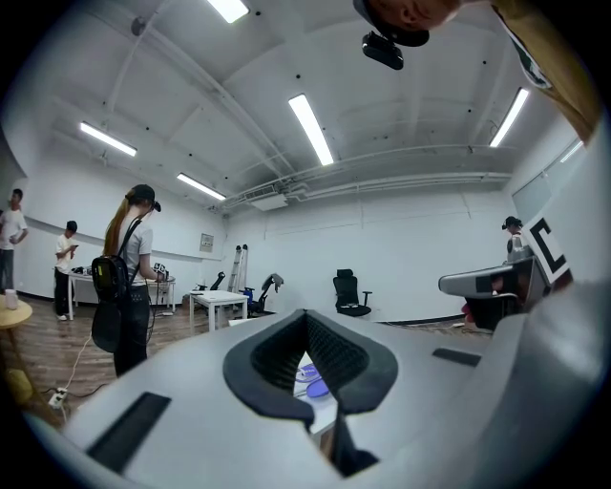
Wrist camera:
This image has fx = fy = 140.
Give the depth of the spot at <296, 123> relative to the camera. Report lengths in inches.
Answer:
82.7 inches
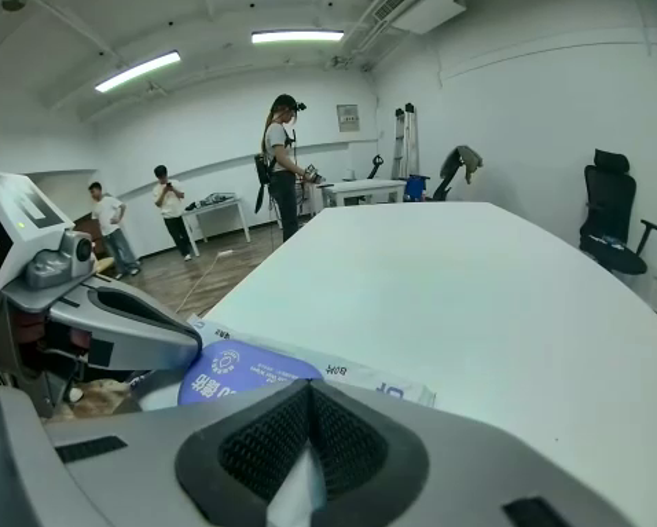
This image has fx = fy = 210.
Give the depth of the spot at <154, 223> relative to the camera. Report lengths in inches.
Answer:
126.7 inches
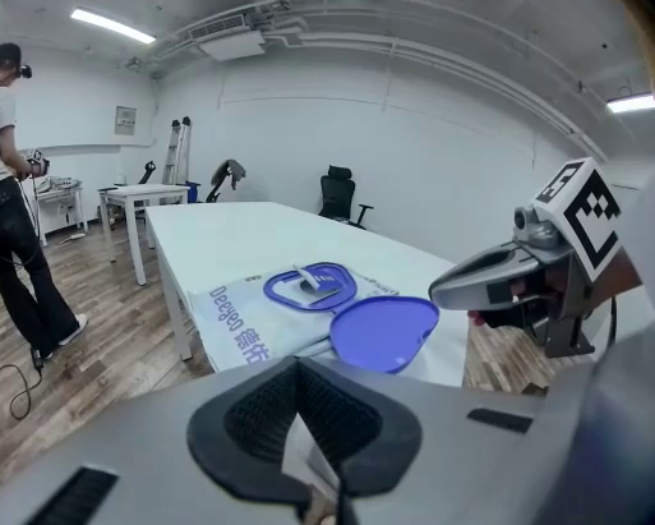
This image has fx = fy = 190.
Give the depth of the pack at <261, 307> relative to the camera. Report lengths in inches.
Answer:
6.1 inches
